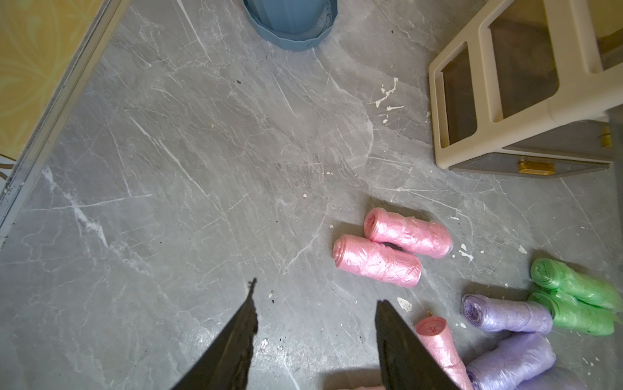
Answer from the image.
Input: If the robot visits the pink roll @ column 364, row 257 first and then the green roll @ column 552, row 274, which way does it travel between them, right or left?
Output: right
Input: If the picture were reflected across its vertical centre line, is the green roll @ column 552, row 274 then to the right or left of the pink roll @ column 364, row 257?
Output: left
